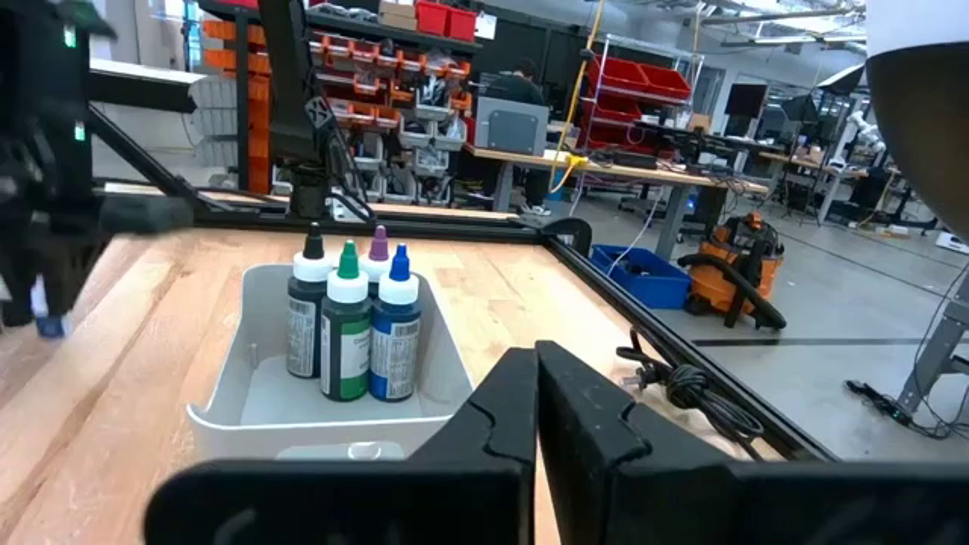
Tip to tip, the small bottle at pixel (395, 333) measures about 11.7 cm.
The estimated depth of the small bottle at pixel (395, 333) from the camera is 34.1 cm.
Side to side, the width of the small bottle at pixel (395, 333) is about 3.1 cm.
